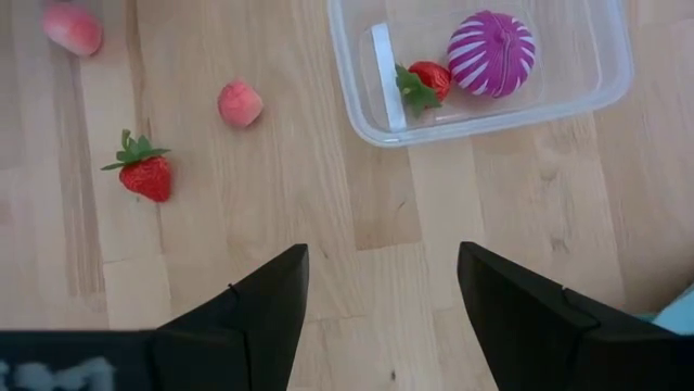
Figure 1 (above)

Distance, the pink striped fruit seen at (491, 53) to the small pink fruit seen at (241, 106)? 6.5 inches
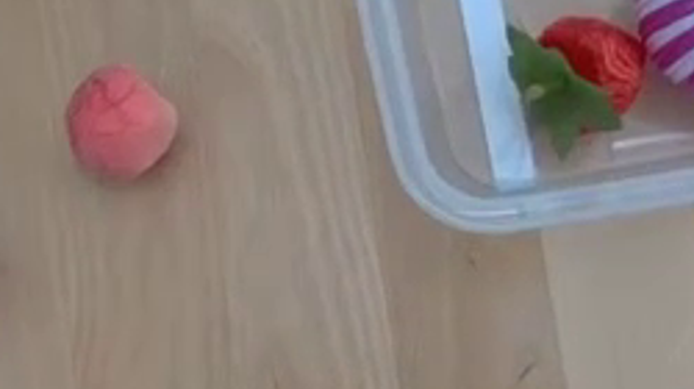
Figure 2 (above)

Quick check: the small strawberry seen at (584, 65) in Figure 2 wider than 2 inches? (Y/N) N
